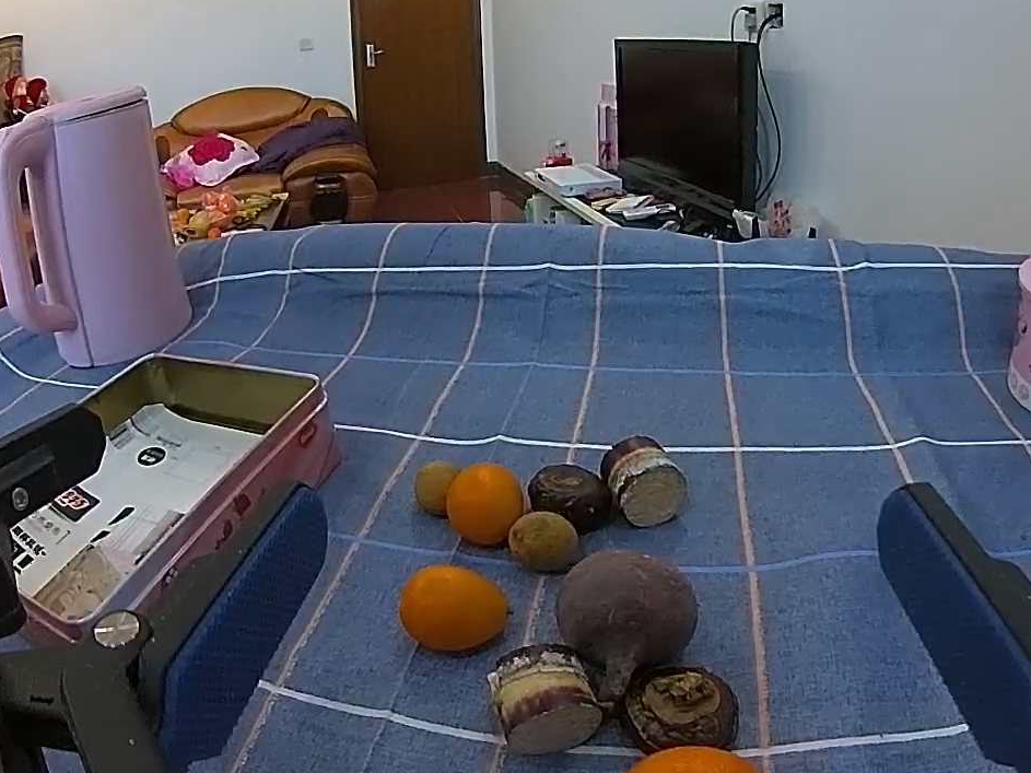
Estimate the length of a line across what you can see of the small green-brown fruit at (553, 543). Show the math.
Real span ≈ 3.0 cm
Edges: (508, 543), (580, 543)
Span in the image = 580 - 508 = 72 px
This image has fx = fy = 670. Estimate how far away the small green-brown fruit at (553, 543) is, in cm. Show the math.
Distance = focal length · real span / span in the image = 670 · 3.0 / 72 = 27.9 cm
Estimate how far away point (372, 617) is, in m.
0.241
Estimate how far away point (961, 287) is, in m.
0.449
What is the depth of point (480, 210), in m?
3.835
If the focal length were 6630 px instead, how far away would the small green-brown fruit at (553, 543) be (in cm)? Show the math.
Distance = focal length · real span / span in the image = 6630 · 3.0 / 72 = 276.2 cm
